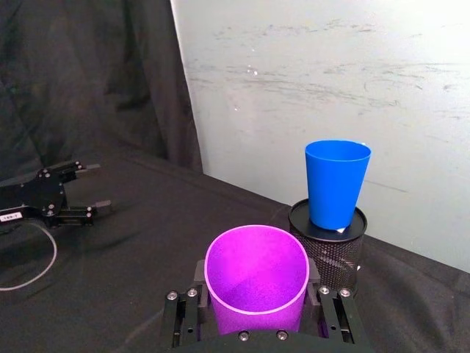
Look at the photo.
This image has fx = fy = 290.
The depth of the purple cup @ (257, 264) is 17 cm.
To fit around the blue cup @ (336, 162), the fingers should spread 5 cm.
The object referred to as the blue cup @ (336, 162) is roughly 9 cm long.
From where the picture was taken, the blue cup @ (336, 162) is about 26 cm away.
